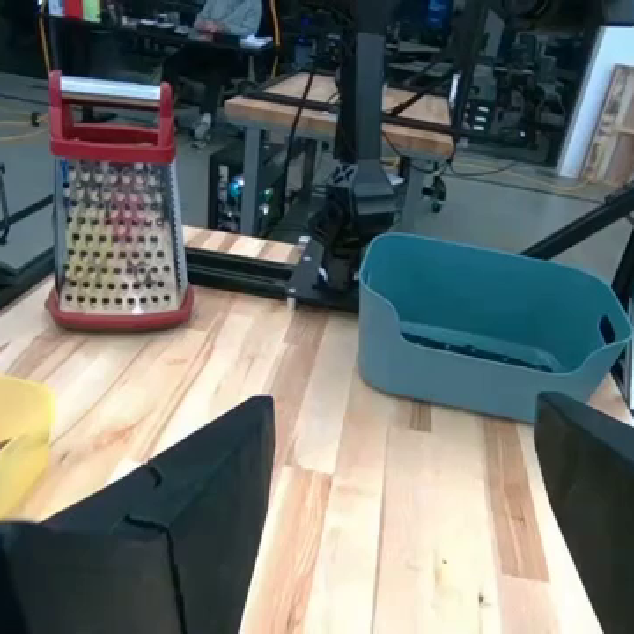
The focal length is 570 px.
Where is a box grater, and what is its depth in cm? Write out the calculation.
Position in the image: (120, 291)
Endpoints: (119, 328), (121, 83)
Apparent span = √((121 − 119)² + (328 − 83)²) = 245 px
Real span ≈ 25.0 cm
Distance from the camera = focal length × real span ÷ apparent span = 570 × 25.0 ÷ 245 = 58.2 cm
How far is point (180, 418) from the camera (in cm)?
53.3
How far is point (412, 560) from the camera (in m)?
0.435
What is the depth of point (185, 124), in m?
3.763
